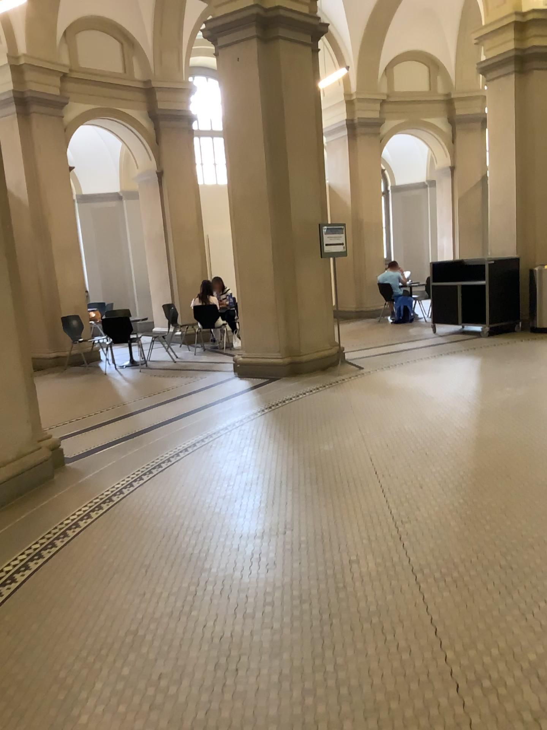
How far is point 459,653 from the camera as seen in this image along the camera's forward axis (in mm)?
2195

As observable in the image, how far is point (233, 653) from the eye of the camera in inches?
90.6

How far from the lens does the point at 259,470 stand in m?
4.25

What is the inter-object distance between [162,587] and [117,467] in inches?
72.9

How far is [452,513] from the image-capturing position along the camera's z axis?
3.33 meters

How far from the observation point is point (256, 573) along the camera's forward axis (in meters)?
2.87

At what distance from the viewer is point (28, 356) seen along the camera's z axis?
453cm

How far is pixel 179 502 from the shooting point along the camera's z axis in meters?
3.78

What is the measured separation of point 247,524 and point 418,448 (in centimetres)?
164

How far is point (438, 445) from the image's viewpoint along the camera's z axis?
14.7ft

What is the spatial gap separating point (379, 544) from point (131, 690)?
1.39 meters

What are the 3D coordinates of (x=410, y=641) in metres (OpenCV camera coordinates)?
(0.51, 1.04, 2.28)

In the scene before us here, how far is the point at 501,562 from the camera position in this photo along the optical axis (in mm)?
2789

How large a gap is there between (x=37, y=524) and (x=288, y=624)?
1874 millimetres

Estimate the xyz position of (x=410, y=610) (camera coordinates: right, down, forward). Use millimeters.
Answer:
(551, 1004, 2475)

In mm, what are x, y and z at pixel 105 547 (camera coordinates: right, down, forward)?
(-900, 982, 3242)

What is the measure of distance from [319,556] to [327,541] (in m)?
0.15
